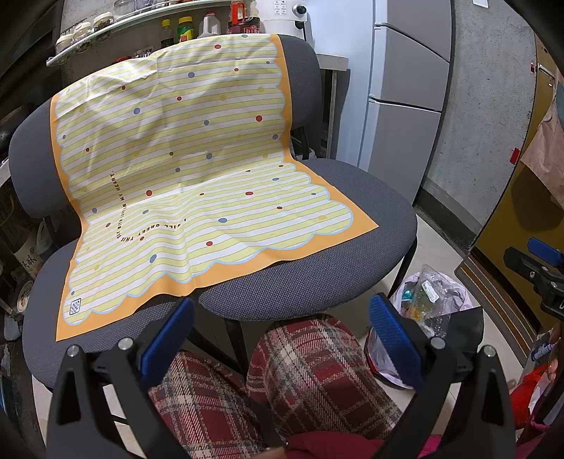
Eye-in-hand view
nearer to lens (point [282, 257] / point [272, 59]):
point [282, 257]
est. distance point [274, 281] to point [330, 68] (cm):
65.7
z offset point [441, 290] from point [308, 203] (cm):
8.9
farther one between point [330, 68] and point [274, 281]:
point [330, 68]
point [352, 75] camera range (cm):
55.3
